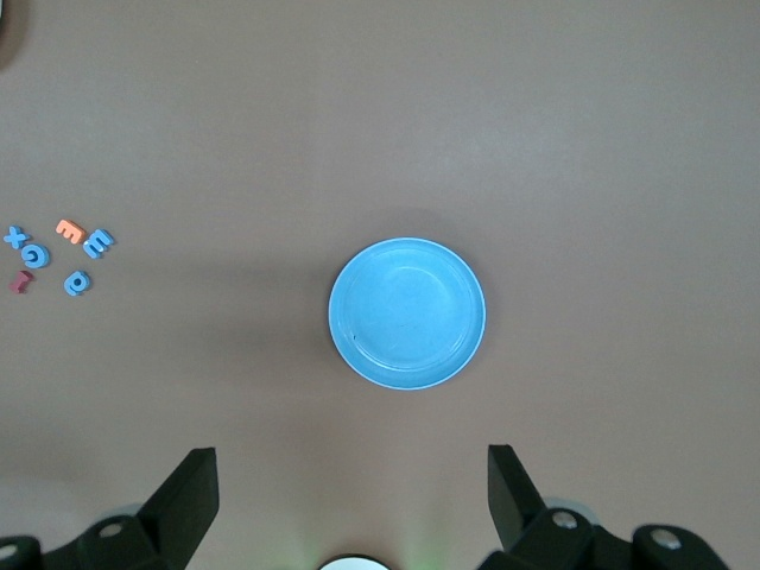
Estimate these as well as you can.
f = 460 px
which way to nudge the arm for the blue plate at pixel [407, 303], left or right
=> Right.
If the gripper moves 80 cm in the direction it points, is it still short of the blue plate at pixel [407, 303], or not? Yes or no?
=> No.
